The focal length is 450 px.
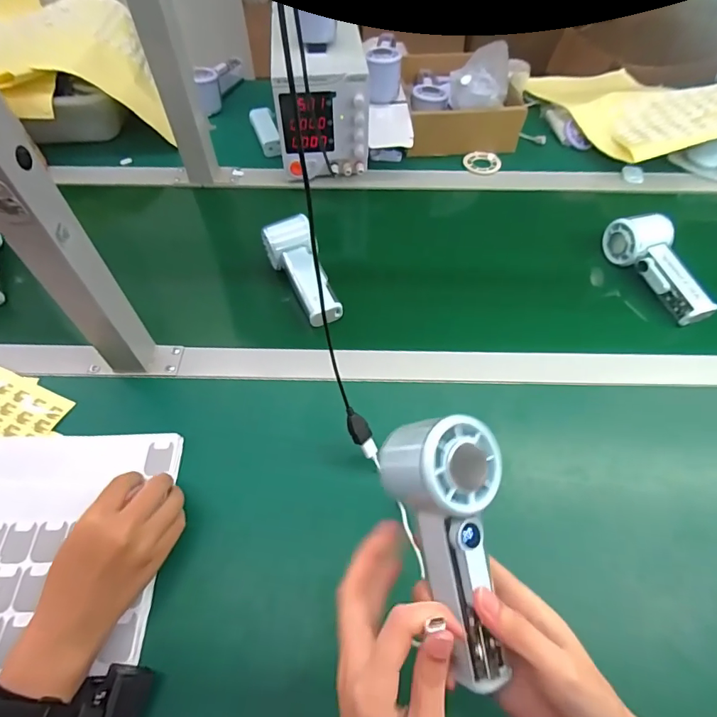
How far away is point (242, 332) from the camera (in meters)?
0.922

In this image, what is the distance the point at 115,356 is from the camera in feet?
1.564

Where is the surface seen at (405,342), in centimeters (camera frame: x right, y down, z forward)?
(10.4, -3.5, 99.7)

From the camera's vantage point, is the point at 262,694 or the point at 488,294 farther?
the point at 488,294

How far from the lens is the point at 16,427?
462mm

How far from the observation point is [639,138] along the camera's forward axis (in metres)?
0.693

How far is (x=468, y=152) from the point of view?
0.734 meters

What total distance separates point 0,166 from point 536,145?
0.747 metres

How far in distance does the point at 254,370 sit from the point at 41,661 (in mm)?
293

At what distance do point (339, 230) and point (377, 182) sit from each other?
11.1 centimetres

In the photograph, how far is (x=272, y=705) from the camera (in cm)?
34.9

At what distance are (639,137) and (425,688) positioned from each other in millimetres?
795

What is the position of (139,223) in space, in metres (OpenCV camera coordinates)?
(-0.551, -0.340, 1.142)

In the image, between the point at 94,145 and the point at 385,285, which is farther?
the point at 385,285

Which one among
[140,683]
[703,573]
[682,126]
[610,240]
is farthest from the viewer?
[682,126]

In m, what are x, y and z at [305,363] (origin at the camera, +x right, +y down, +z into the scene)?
(-0.060, 0.006, 0.513)

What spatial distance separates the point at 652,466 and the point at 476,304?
1.775ft

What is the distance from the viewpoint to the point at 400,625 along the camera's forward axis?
0.788 feet

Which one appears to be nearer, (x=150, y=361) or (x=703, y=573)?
(x=703, y=573)

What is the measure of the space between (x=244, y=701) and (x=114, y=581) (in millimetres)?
137

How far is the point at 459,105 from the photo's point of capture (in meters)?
0.690

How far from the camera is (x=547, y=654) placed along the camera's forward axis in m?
0.244

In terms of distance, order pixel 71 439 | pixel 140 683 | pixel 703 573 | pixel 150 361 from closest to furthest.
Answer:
1. pixel 140 683
2. pixel 703 573
3. pixel 71 439
4. pixel 150 361
